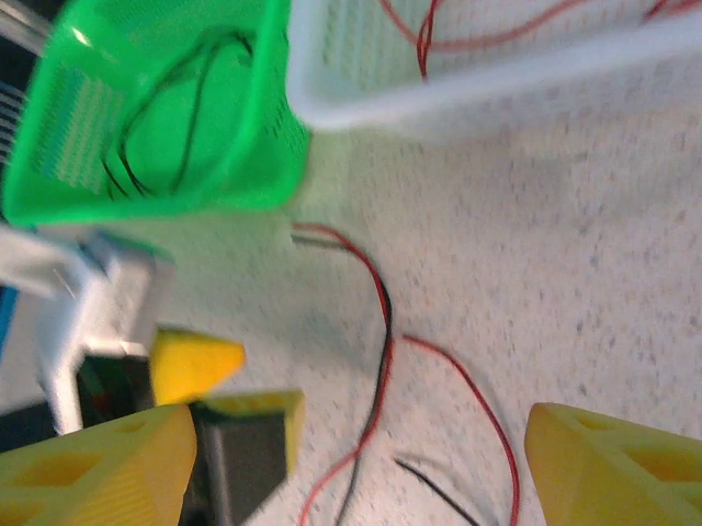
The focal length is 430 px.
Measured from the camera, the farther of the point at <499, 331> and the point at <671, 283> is the point at <499, 331>.
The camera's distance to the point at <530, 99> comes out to 20.1 cm.
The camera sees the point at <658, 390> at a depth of 19.9 cm.
